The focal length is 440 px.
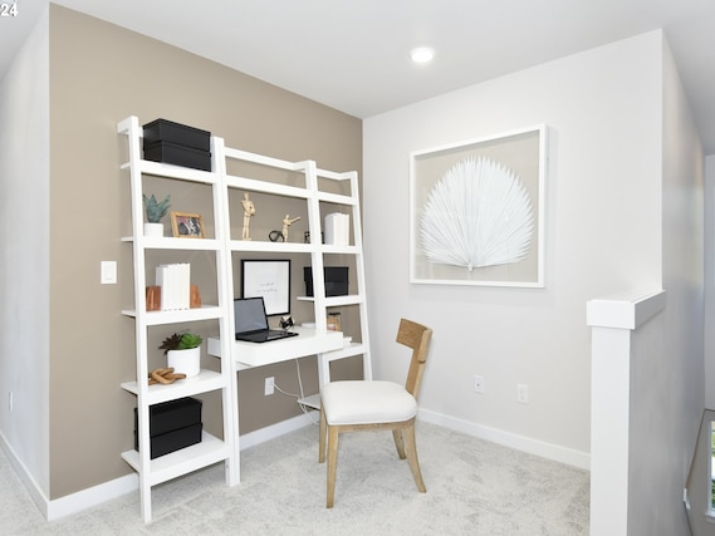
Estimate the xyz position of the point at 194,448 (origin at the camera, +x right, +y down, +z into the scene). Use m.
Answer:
(-0.88, 0.98, 2.37)

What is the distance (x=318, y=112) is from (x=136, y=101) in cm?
141

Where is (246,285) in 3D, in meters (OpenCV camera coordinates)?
(-0.74, 0.12, 2.93)

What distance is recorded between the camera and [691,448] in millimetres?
3564

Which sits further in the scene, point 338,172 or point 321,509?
point 338,172

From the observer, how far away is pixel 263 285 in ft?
9.91

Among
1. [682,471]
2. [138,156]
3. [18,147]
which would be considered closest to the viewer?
[138,156]

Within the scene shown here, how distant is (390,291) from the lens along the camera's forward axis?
3.64m

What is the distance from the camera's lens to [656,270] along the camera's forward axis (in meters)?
2.36

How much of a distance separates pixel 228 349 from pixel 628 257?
2.31 metres

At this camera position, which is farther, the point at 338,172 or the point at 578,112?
the point at 338,172

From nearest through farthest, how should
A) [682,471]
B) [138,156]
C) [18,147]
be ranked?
[138,156] → [18,147] → [682,471]

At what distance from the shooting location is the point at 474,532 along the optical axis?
77.9 inches

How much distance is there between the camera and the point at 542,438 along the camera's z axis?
2778 millimetres

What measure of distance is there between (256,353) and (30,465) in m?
1.32

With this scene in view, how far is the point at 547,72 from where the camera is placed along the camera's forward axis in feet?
9.04

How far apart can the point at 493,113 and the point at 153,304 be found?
8.11 feet

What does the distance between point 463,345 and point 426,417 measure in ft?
2.19

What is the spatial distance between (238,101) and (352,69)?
78 cm

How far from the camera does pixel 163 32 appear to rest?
7.90 feet

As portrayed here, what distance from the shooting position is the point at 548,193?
276 cm

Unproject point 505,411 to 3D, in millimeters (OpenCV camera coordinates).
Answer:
(1005, 971, 2946)
